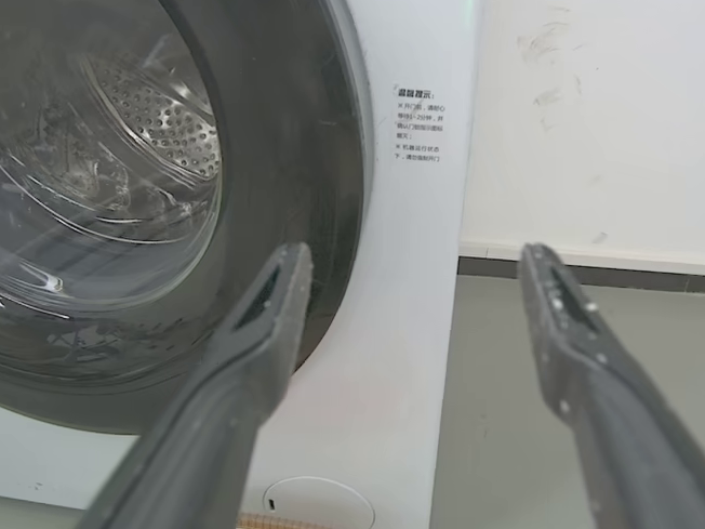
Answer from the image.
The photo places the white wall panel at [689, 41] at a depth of 0.775m.
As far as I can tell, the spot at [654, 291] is 1.004m from the camera.
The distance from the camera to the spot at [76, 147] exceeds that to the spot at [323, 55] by 0.187m.
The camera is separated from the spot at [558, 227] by 1.011m.
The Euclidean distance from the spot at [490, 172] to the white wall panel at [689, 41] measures 0.394m.
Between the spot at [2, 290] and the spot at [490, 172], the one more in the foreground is the spot at [2, 290].
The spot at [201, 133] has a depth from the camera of 0.415m.
